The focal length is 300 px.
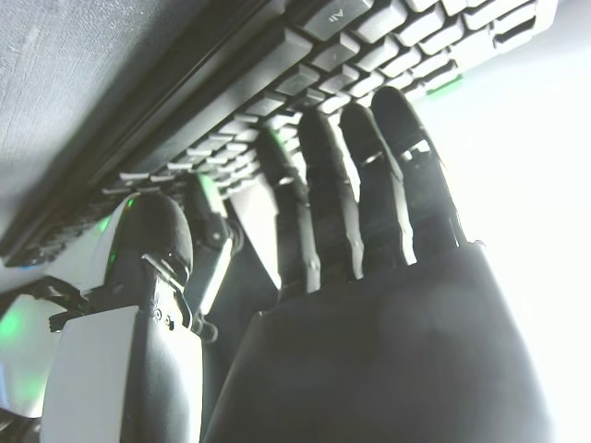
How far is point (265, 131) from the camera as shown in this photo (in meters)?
0.162

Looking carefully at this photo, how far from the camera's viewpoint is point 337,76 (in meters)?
0.137
